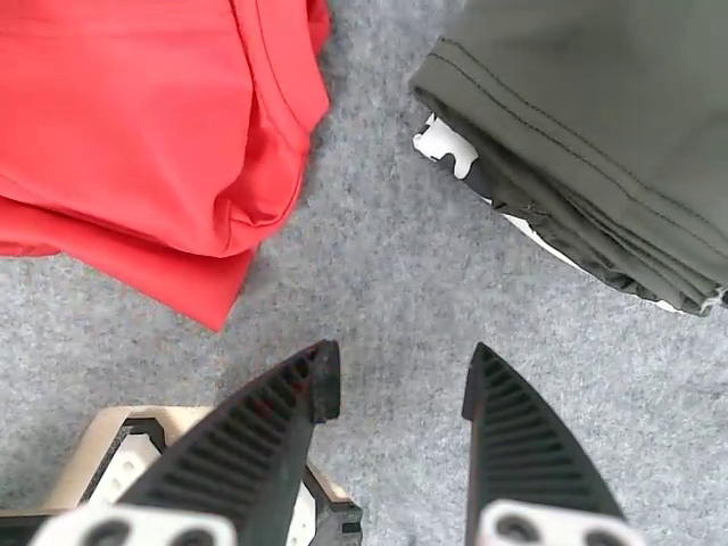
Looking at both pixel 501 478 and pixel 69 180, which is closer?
pixel 501 478

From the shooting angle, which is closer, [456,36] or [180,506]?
[180,506]

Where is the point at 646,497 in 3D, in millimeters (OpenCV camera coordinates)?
(154, 123, 277)

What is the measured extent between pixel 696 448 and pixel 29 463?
0.33 meters

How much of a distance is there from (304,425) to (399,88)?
0.15 meters

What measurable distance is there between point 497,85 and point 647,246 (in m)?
0.08

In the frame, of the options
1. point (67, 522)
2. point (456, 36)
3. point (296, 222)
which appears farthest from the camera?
point (296, 222)

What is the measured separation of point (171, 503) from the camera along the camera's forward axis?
0.259 ft

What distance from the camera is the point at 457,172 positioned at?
21.3 cm

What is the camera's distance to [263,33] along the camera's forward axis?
0.622 ft

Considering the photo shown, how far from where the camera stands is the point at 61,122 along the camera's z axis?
19.7 centimetres

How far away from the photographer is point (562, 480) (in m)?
0.08

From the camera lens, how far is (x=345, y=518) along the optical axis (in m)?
0.26

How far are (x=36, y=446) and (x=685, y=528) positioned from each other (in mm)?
338

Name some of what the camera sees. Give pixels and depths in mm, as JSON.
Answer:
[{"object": "folded dark shirt", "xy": [613, 137], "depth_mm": 186}]

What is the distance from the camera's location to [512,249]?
0.777 ft

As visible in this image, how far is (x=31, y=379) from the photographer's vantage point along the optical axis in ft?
0.76

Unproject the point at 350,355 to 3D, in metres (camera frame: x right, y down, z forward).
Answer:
(-0.004, 0.041, 0.242)
